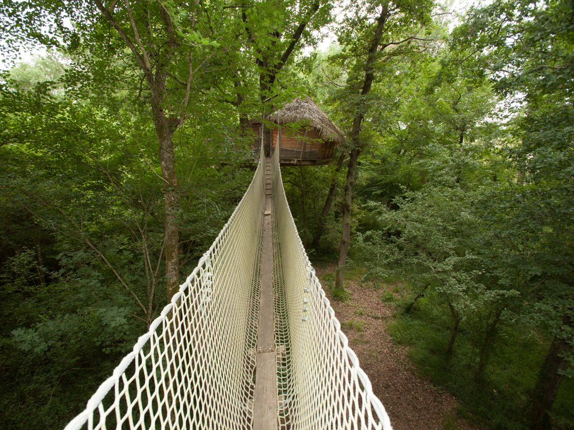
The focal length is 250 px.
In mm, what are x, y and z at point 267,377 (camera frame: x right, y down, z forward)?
(-159, 1243, 1891)

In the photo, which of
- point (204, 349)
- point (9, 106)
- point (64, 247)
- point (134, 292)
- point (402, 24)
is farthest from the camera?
point (402, 24)

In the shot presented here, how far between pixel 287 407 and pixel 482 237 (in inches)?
121

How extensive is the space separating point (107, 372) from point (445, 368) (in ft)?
16.6

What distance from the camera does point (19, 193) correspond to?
1.96 meters

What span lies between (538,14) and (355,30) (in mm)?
3215

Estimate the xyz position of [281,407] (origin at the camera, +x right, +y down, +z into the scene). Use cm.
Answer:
(-5, 134, 172)

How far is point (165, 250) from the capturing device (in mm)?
2366

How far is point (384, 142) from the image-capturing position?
753 centimetres

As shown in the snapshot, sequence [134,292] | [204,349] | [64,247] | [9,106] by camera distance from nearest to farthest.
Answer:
[204,349] → [9,106] → [64,247] → [134,292]

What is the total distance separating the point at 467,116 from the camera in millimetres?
6847

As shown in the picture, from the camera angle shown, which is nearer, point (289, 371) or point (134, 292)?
point (289, 371)

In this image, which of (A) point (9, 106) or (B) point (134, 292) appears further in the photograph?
(B) point (134, 292)

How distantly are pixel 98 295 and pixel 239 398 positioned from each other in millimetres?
2023

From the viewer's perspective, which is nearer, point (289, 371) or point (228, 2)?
point (289, 371)

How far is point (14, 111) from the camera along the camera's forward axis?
1.95 meters

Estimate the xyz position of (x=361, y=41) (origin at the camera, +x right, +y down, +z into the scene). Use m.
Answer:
(1.39, -3.30, 4.80)

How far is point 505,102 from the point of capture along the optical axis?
295 cm

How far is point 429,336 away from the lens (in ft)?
17.0

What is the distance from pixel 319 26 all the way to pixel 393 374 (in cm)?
628

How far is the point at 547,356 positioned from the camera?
11.4 ft

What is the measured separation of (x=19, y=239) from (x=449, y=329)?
7.71m

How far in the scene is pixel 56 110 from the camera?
2158mm
